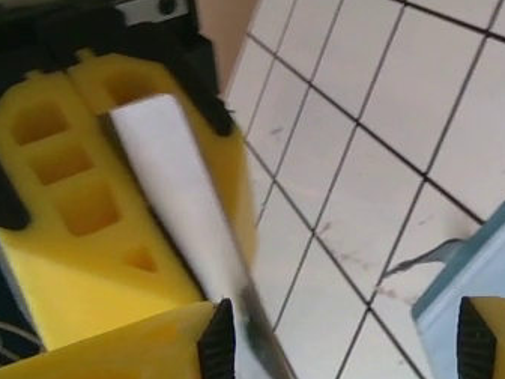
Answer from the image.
1. Give the fingertip-relative position of the card seen at (x=175, y=173), gripper frame. Report lengths in metres.
left: 0.030 m, up: 0.015 m and forward: 0.022 m
